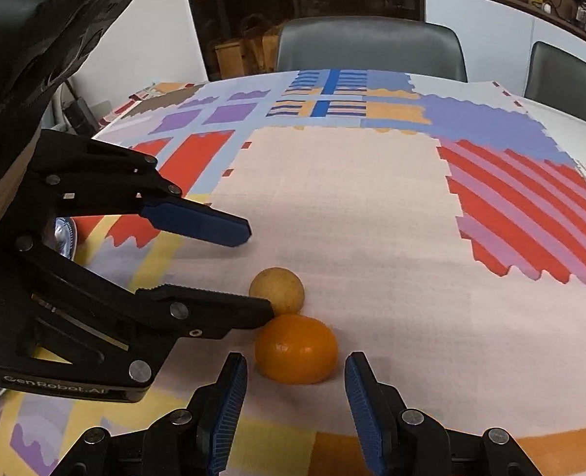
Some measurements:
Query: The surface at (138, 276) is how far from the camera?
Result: 7.3 inches
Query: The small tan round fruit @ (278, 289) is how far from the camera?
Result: 5.4 inches
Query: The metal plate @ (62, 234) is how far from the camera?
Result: 8.8 inches
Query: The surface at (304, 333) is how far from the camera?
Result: 4.5 inches
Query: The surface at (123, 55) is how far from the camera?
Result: 51.4 inches
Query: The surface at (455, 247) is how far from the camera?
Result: 6.7 inches
